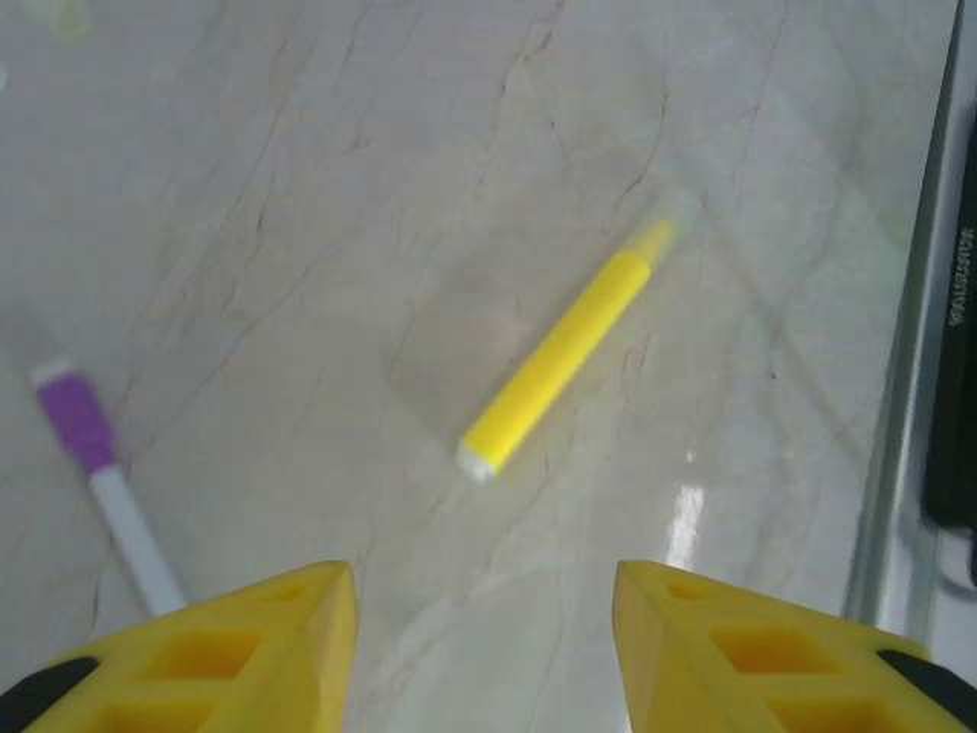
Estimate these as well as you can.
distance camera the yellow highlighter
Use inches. ~8.2 inches
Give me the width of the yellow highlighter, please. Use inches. ~0.6 inches
